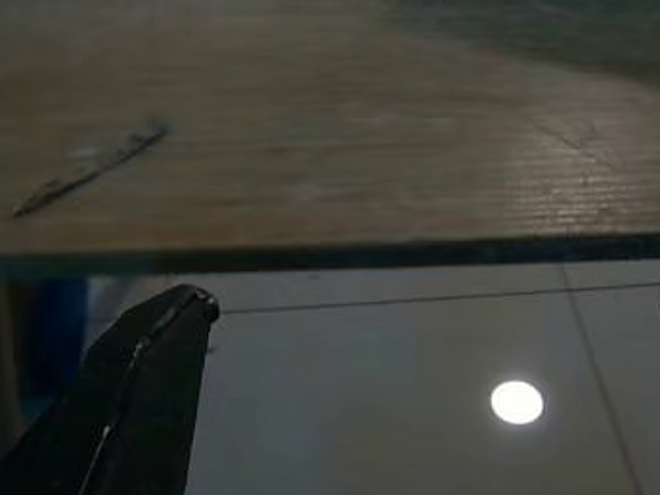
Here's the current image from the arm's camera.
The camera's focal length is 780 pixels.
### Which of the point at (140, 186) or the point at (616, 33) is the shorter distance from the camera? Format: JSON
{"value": "point at (140, 186)"}

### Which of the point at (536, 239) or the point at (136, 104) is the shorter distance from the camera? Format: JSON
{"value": "point at (536, 239)"}

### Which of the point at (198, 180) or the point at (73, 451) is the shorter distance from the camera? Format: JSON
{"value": "point at (73, 451)"}

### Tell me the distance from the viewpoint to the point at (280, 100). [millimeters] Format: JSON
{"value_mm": 203}

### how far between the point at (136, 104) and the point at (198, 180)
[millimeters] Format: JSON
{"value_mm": 36}

